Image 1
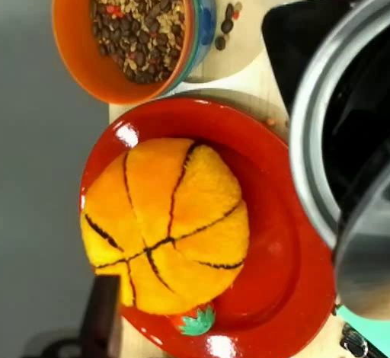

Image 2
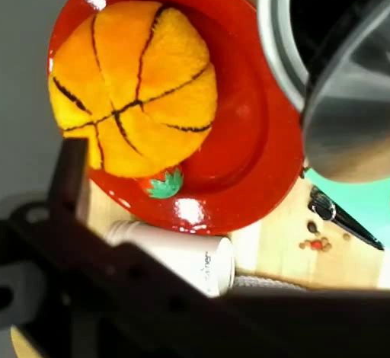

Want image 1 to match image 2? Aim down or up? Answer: Down.
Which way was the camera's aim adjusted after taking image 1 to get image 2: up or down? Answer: Down.
